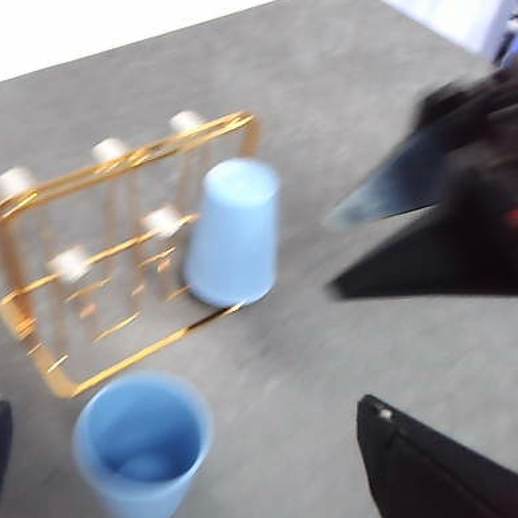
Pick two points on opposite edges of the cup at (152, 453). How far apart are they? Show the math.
Real span: about 8.2 cm
Endpoints: (84, 408), (192, 480)
Span in the image = sqrt((192 - 84)^2 + (480 - 408)^2) = 130 px
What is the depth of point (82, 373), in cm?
54.1
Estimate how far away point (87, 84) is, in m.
0.83
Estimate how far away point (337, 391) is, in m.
0.54
